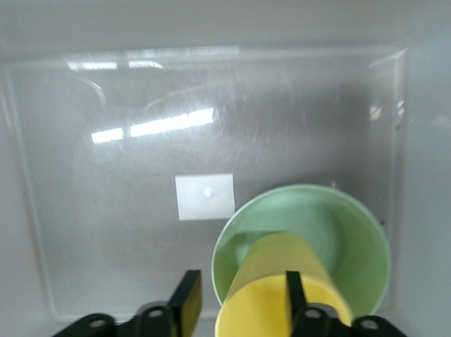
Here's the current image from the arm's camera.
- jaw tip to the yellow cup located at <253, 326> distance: 2.0 cm.
